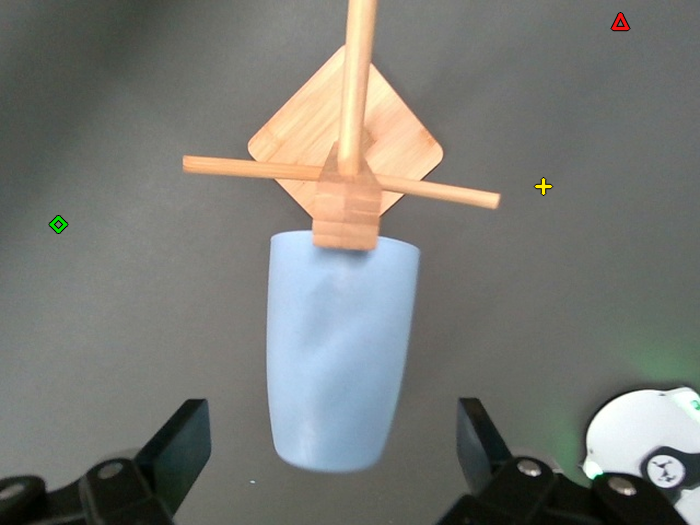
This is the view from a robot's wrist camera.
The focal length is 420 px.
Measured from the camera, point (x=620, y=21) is 45.2 centimeters away.
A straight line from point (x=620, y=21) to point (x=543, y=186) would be 18.7 centimeters long.
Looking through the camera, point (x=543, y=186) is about 50.4 centimeters away.
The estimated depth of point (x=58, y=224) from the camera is 50.9 centimeters.
